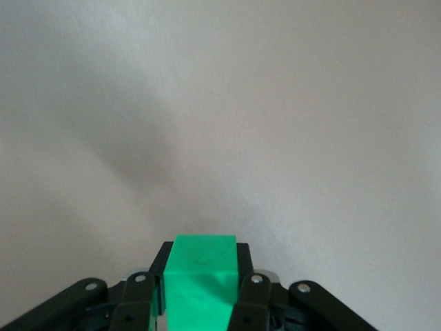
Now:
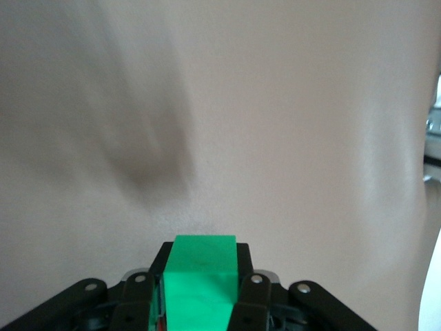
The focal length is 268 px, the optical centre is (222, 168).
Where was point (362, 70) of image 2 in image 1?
out of view
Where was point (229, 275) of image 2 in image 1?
moved
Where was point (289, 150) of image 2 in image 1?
[420, 305]
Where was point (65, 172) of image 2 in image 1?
out of view
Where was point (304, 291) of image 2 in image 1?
on the gripper
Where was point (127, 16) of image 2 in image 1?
hidden
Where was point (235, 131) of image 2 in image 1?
[381, 309]
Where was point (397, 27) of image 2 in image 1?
out of view
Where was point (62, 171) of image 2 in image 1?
out of view
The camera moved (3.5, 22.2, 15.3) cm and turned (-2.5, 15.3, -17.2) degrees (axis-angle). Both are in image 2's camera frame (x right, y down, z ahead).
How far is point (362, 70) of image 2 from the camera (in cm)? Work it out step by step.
Same point in image 1: out of view, so can't triangulate
Depth by eye ≈ 23.2 cm
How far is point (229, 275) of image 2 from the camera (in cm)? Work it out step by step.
Same point in image 1: it moved, so can't triangulate
Depth by eye ≈ 12.3 cm
